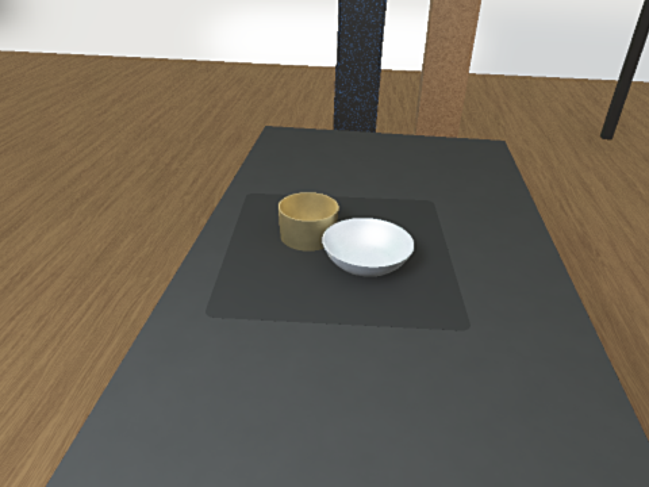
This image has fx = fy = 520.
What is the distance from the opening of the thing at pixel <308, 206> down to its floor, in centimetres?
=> 6
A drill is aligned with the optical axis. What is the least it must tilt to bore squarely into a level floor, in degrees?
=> 58
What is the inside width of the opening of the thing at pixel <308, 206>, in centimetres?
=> 12
